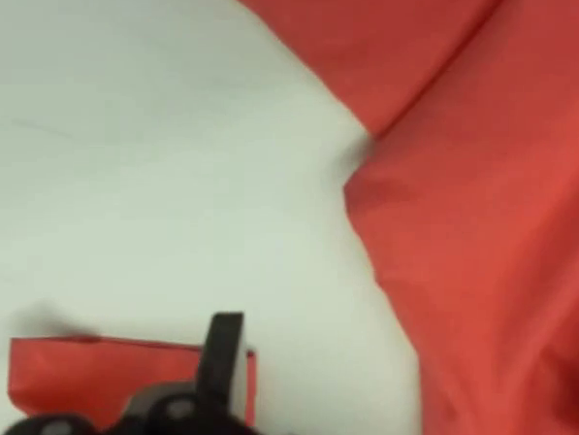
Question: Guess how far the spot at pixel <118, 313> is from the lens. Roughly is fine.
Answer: 31 centimetres

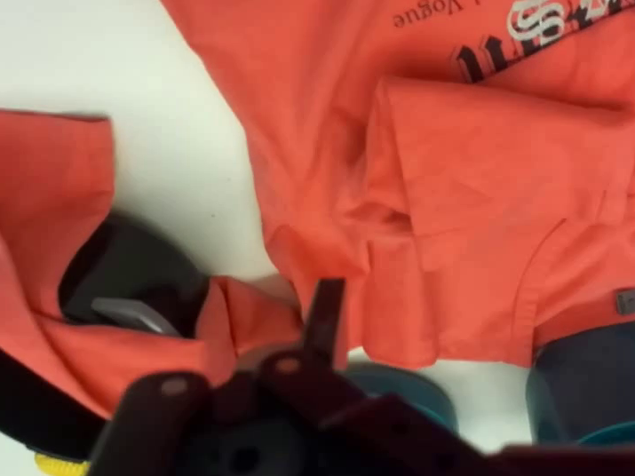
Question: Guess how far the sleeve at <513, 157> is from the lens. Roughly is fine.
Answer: 29 centimetres

